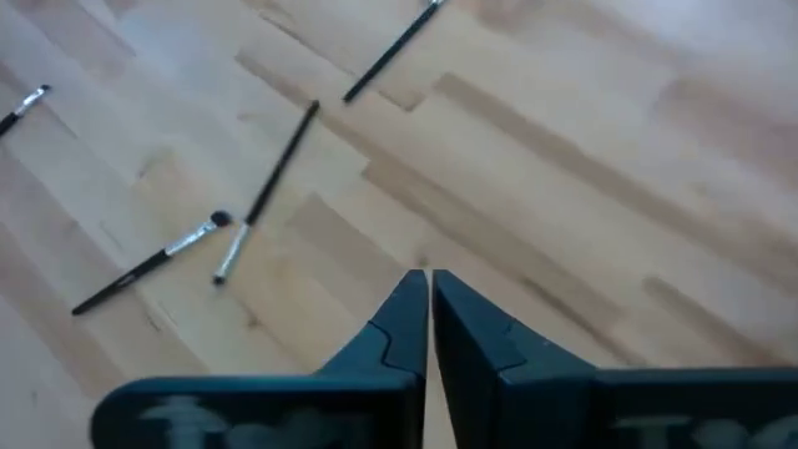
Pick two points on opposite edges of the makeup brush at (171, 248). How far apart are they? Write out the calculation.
Actual span ≈ 13.7 cm
Opposite edges: (71, 312), (228, 213)
Span in the image = √((228 − 71)² + (312 − 213)²) = 186 px
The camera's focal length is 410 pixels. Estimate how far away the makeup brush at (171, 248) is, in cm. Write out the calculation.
Distance from the camera = focal length × actual span / span in the image = 410 × 13.7 / 186 = 30.2 cm
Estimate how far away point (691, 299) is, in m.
0.230
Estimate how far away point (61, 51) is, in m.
0.372
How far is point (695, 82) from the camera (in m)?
0.263
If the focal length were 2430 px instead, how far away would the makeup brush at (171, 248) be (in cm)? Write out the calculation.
Distance from the camera = focal length × actual span / span in the image = 2430 × 13.7 / 186 = 179.0 cm
